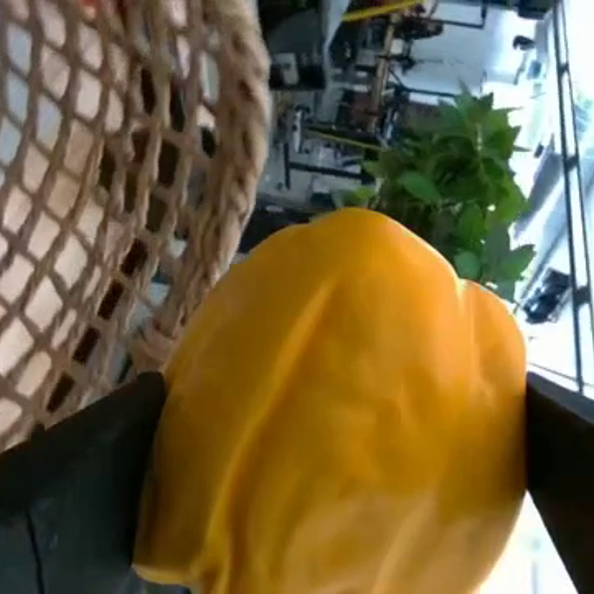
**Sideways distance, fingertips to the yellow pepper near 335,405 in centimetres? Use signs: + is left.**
0.4

